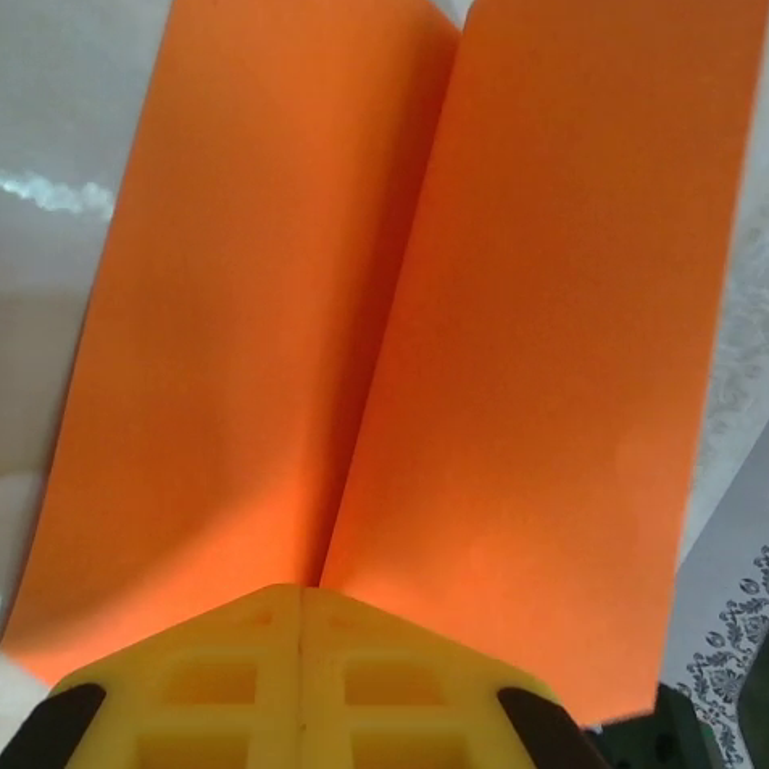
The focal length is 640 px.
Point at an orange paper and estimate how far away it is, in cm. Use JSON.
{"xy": [511, 511], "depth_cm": 8.5}
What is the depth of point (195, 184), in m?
0.073
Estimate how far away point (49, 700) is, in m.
0.062
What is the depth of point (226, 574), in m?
0.105
